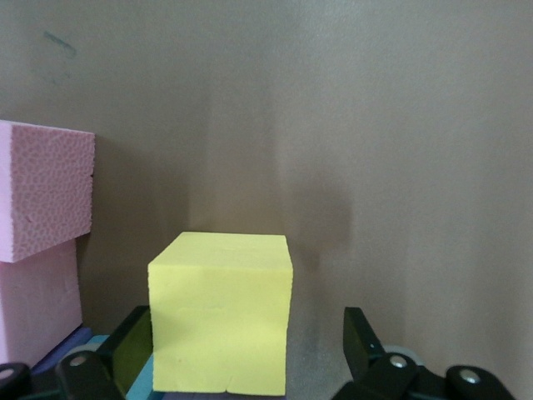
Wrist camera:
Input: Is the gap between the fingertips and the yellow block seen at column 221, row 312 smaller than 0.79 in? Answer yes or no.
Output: no
